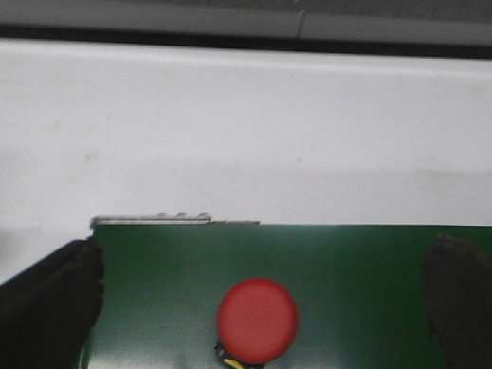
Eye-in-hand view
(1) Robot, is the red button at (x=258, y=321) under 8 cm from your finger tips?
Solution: no
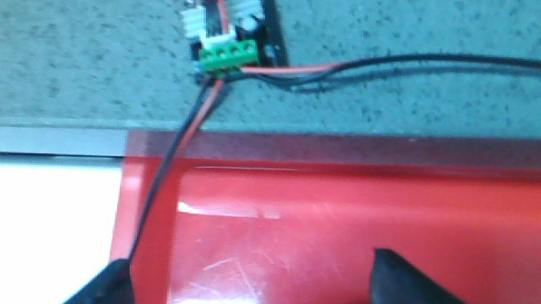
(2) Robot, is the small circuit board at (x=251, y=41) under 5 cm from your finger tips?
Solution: no
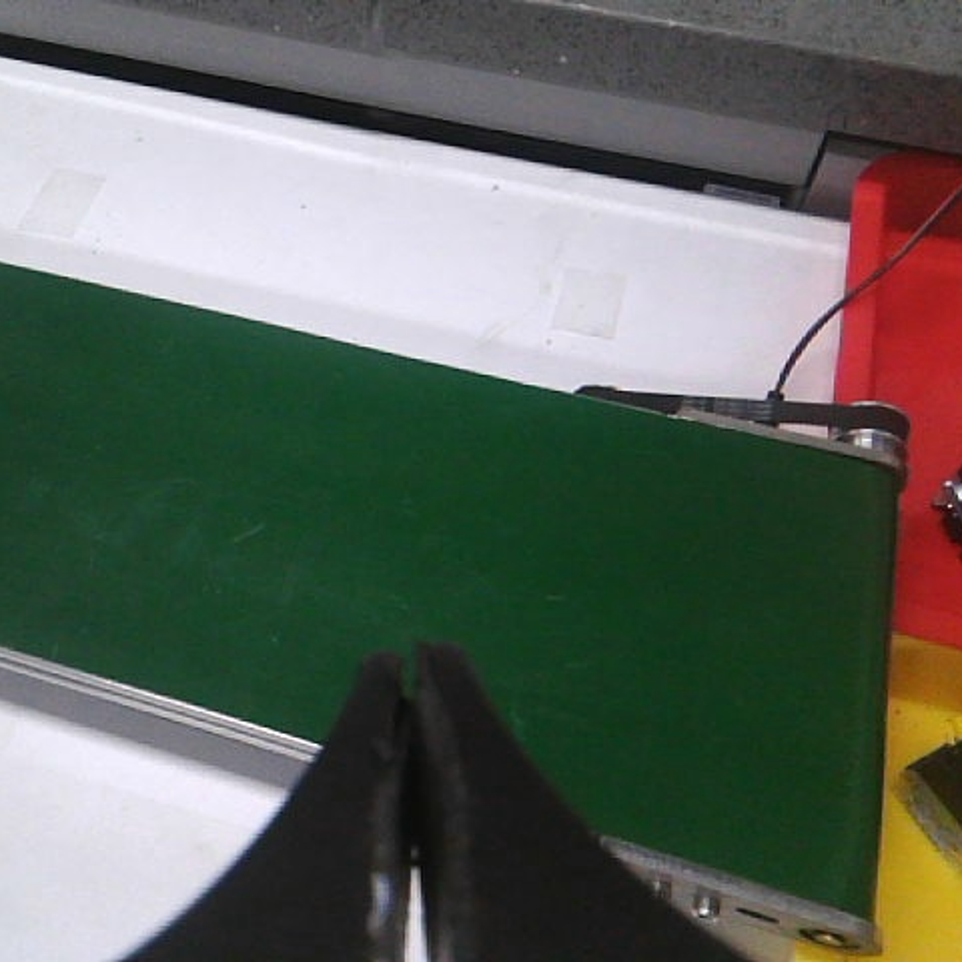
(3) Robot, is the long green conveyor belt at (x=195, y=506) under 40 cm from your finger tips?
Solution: yes
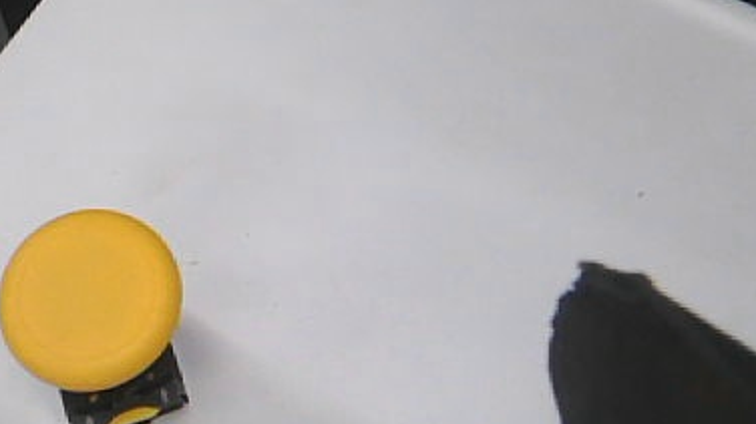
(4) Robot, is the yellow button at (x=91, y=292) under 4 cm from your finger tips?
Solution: no
